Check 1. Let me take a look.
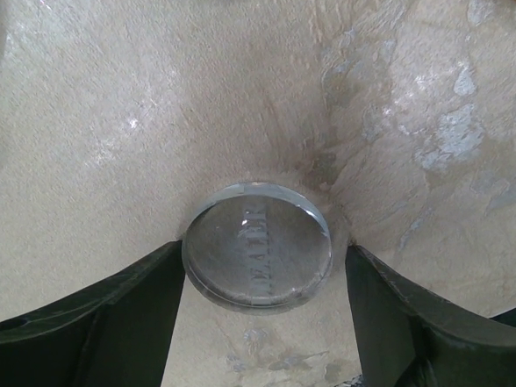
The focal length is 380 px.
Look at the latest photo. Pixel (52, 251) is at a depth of 16.1 cm.
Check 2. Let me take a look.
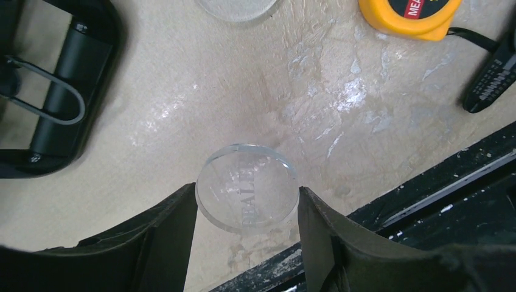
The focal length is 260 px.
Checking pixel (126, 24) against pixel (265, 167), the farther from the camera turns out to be pixel (126, 24).
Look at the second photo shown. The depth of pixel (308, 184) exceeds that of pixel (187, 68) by 3.5 cm.
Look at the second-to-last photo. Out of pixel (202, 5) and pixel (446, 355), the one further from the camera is pixel (202, 5).
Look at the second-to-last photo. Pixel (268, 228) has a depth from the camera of 14.3 cm.
